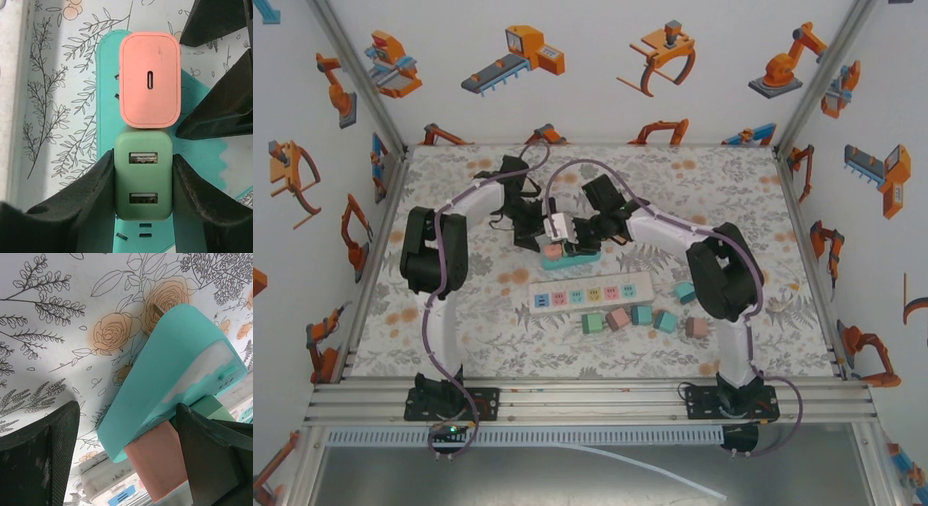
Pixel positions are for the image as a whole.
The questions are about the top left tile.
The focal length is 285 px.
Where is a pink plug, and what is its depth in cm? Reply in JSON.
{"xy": [150, 80], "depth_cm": 12.7}
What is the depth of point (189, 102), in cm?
20.2
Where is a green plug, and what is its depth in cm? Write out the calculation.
Pixel: (143, 185)
Edge pixels: (143, 130), (143, 220)
Apparent size = 220 - 130 = 90 px
Actual size ≈ 4.0 cm
Depth = focal length × actual size / apparent size = 285 × 4.0 / 90 = 12.7 cm
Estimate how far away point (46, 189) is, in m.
0.19
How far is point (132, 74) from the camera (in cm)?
12.7
